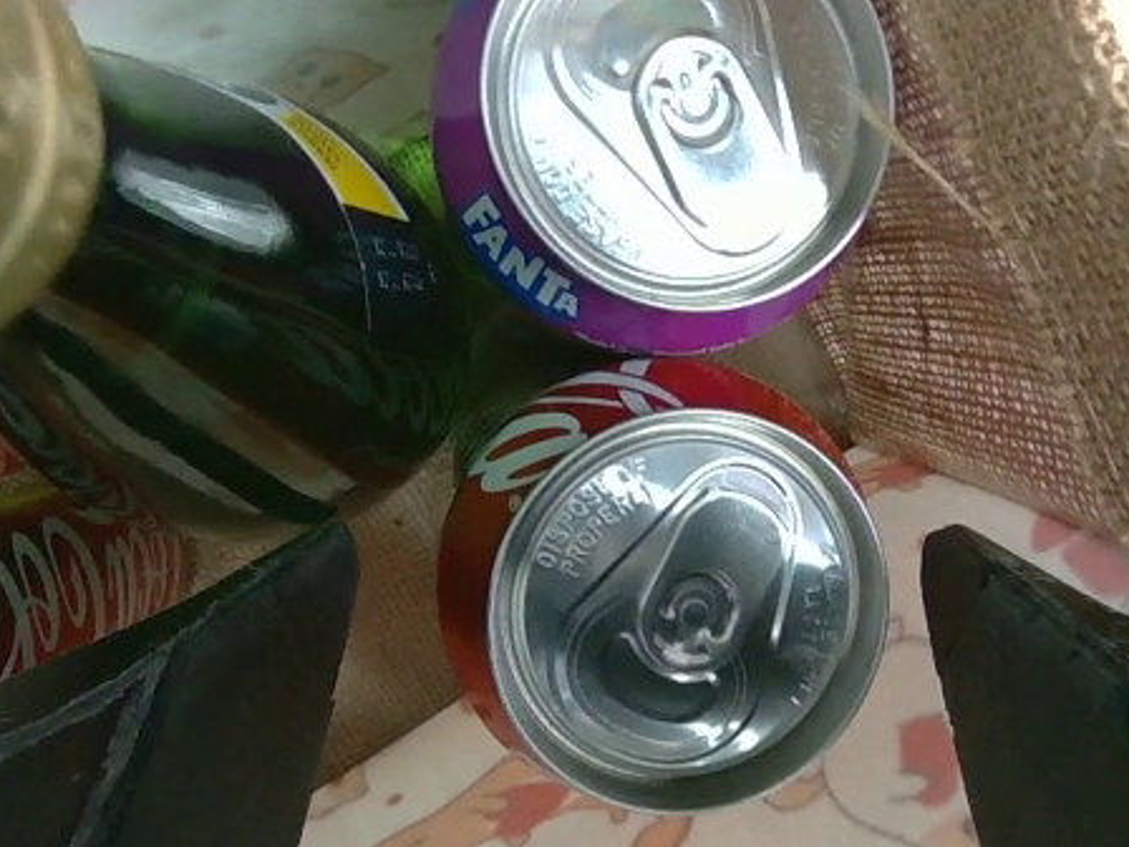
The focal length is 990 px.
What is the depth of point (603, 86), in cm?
12.3
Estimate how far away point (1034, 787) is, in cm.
10.8
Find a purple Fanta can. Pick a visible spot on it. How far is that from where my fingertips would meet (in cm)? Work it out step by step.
Where the fingertips would meet: pixel (638, 552), depth ≈ 14.9 cm
Purple Fanta can: pixel (659, 109), depth ≈ 12.3 cm
Forward = object depth - fingertip depth = 12.3 - 14.9 = -2.6 cm
Right of the fingertips ≈ 0.2 cm
Down from the fingertips ≈ -5.9 cm
Total distance = √(forward² + right² + down²) = √((-2.6)² + 0.2² + (-5.9)²) = 6.5 cm
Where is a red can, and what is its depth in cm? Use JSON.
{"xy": [684, 601], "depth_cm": 13.1}
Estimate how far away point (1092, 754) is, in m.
0.094
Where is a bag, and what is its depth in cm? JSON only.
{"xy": [1049, 298], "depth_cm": 12.5}
